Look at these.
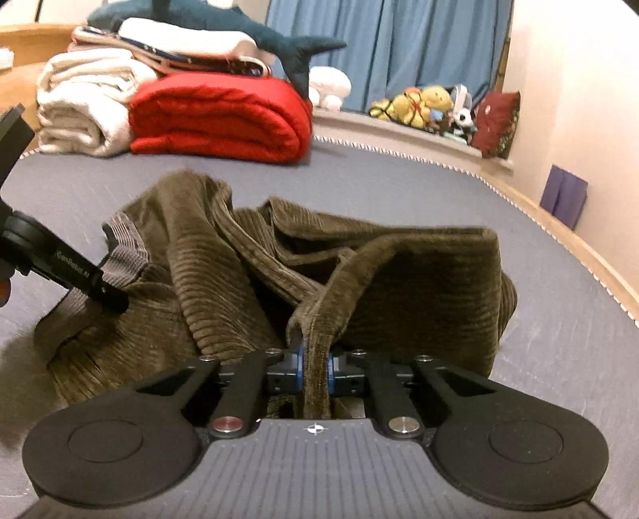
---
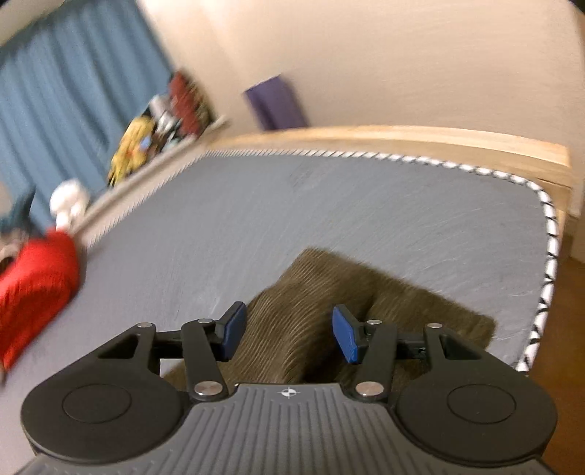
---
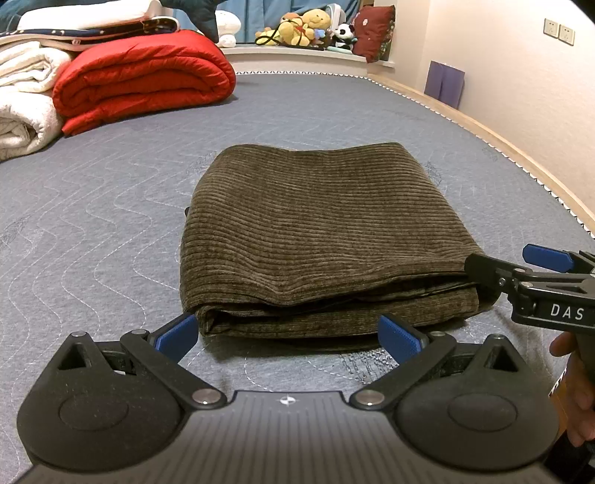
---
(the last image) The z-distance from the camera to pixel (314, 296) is 17.5 cm.
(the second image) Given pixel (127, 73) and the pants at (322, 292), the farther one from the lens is pixel (127, 73).
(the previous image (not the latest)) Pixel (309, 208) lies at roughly 51.8 cm from the camera.
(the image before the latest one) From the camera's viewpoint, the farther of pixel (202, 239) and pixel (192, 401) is pixel (202, 239).
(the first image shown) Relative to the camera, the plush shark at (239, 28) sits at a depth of 76.1 cm.
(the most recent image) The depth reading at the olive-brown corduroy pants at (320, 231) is 24.5 cm.
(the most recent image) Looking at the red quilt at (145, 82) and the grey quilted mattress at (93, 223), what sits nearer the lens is the grey quilted mattress.
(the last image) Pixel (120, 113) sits 64.7 cm from the camera.
